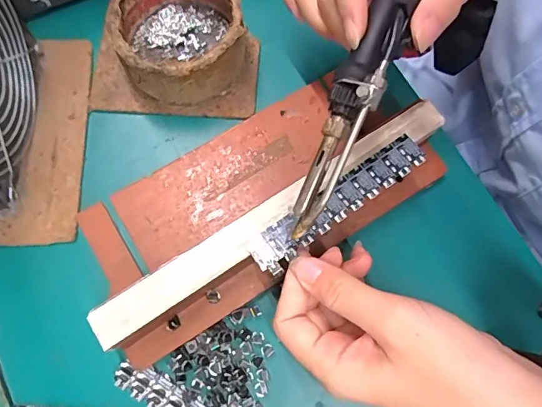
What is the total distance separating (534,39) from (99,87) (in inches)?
10.42

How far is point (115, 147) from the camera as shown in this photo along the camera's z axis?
0.293 m

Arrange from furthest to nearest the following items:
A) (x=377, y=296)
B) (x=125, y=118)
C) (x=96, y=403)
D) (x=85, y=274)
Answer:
(x=125, y=118), (x=85, y=274), (x=96, y=403), (x=377, y=296)

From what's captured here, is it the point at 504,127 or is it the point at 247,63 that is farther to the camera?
the point at 247,63

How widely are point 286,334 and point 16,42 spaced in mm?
235

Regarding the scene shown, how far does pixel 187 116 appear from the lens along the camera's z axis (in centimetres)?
30.1

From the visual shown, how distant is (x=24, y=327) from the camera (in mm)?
260

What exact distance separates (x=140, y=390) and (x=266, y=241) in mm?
110

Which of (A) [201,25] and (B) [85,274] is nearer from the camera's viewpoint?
(B) [85,274]

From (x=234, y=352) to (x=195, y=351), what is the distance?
22mm

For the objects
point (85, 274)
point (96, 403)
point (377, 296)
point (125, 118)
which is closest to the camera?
point (377, 296)

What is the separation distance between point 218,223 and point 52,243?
0.334ft

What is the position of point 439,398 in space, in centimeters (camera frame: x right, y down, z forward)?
(6.9, 8.0, 18.4)

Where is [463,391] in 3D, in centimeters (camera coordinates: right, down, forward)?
(7.8, 7.6, 18.1)

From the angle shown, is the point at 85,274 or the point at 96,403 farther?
the point at 85,274

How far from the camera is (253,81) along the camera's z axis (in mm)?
306

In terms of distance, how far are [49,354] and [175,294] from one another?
9.2cm

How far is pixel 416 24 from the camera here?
0.209 meters

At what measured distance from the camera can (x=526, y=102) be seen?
0.823ft

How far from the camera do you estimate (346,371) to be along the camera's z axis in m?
0.201

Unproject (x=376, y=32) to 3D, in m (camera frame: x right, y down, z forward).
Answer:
(0.051, -0.082, 0.216)

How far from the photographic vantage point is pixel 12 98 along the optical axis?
0.265 m

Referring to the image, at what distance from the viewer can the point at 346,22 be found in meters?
0.216
